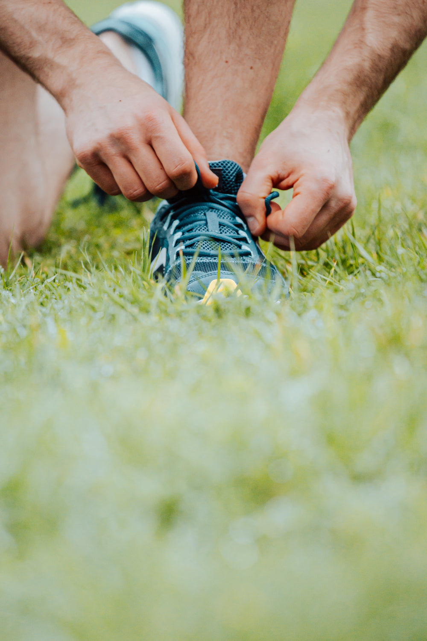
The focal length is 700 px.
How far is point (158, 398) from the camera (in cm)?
43.0
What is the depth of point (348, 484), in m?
0.39
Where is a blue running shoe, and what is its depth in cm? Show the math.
Pixel: (210, 239)
Opposite edges: (180, 192), (243, 288)
Size in pixels = √((243 - 180)² + (288 - 192)²) = 115 px
Actual size ≈ 10.5 cm
Distance from the camera = focal length · actual size / size in pixels = 700 · 10.5 / 115 = 63.9 cm
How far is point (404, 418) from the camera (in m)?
0.41
